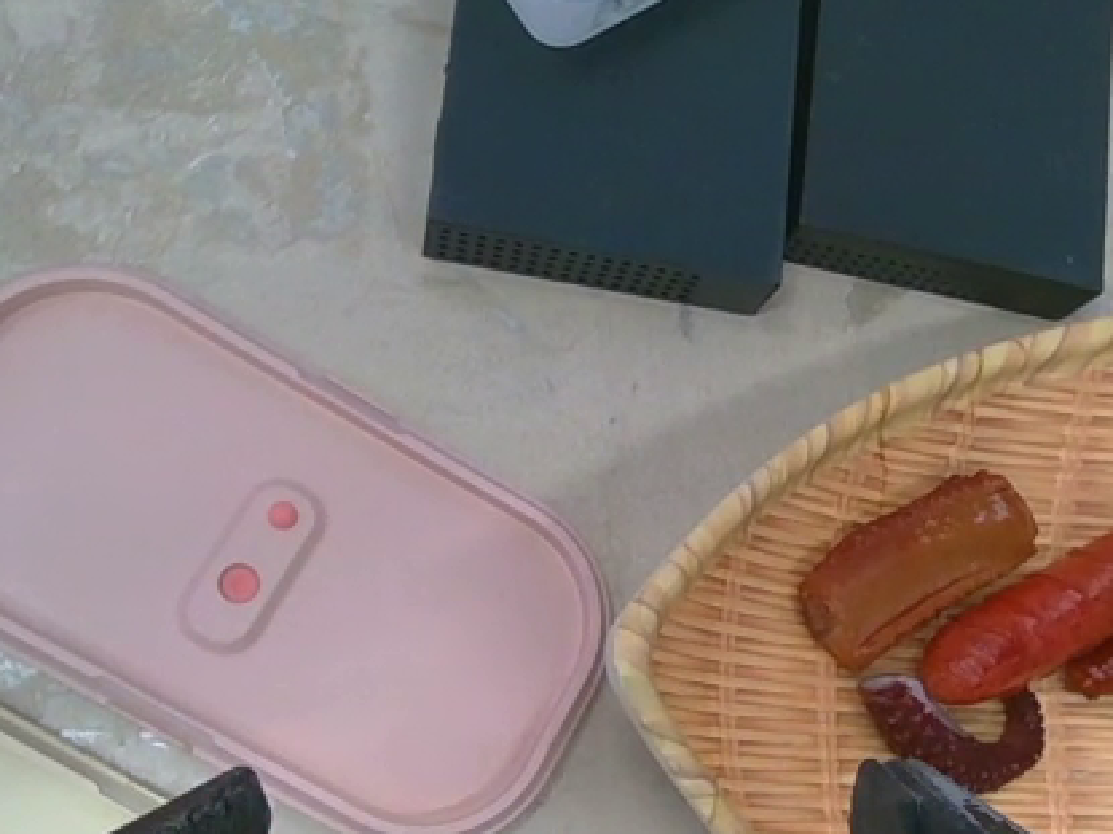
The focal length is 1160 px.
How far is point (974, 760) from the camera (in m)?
0.323
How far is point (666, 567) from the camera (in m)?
0.269
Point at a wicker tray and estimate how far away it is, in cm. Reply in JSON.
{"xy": [1100, 406], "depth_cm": 34.3}
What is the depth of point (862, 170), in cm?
33.6
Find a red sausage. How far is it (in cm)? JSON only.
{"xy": [1044, 620], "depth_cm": 32.0}
